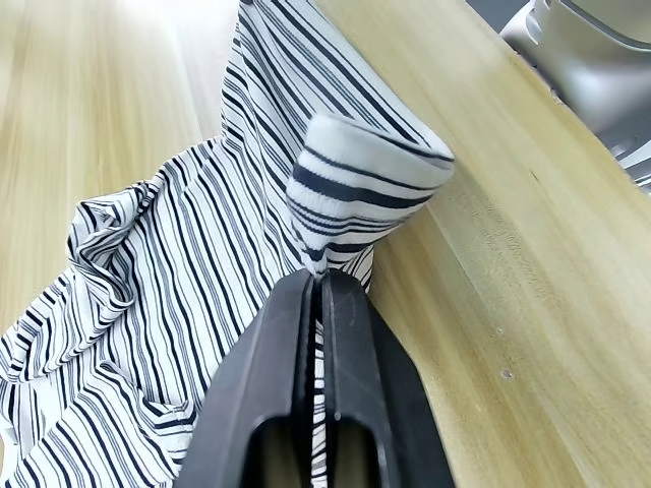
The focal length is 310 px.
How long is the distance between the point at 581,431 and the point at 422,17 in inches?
12.13

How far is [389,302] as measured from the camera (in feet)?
0.616

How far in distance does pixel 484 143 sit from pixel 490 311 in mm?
110

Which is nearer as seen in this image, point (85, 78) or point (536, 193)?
point (536, 193)

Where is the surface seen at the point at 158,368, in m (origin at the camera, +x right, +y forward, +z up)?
(-0.104, 0.189, -0.066)

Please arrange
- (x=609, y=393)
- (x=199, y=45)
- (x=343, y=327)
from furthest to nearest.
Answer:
(x=199, y=45), (x=609, y=393), (x=343, y=327)

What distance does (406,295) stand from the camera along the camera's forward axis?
0.610 feet

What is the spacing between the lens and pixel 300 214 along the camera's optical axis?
0.084 m

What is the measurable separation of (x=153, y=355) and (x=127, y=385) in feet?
0.074

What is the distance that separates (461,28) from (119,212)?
0.306 m

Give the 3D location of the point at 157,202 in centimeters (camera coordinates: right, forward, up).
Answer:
(-13.7, 24.6, 4.6)

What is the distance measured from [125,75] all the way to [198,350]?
0.374 metres

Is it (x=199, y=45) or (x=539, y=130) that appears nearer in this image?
(x=539, y=130)

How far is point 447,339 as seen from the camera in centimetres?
17.1

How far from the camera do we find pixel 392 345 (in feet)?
0.211

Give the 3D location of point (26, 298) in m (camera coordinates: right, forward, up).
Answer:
(-0.297, 0.301, -0.037)

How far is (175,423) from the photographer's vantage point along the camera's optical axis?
0.172 metres

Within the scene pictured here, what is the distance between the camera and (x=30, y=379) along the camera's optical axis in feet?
0.755

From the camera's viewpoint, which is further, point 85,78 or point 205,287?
point 85,78

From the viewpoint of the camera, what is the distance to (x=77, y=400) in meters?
0.199

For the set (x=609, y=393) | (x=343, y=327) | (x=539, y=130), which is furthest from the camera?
(x=539, y=130)

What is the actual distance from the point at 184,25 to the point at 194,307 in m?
0.362

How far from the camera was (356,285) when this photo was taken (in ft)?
0.254
